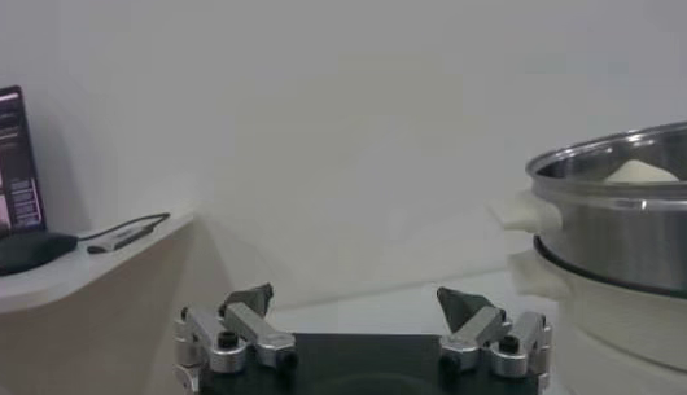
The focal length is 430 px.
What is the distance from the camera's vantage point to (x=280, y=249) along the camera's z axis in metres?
0.743

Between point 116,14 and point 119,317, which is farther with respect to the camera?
point 119,317

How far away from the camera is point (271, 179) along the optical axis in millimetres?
723

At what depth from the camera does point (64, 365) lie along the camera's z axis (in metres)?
0.815

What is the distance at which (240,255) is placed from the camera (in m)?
0.751

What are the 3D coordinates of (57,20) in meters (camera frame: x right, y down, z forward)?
(-0.484, -0.300, 0.706)

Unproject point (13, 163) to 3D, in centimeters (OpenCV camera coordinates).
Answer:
(-54.9, -5.6, 69.7)

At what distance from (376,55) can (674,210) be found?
1.656 feet

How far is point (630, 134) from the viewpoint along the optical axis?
1.500 feet

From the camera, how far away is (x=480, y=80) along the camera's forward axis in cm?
67.4

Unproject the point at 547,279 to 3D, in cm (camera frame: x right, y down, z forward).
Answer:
(17.3, 6.9, 36.1)

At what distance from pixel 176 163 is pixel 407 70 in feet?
1.374

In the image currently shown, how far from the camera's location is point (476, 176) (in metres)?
0.699

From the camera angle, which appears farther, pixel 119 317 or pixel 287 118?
pixel 119 317

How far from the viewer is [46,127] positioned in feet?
2.421

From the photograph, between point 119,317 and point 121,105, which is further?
point 119,317

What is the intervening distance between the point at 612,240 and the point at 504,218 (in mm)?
82

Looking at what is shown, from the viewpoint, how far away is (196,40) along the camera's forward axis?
69.4 centimetres

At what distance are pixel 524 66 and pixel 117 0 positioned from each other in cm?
67.1

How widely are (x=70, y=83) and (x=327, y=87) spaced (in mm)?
445

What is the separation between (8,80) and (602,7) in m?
0.990
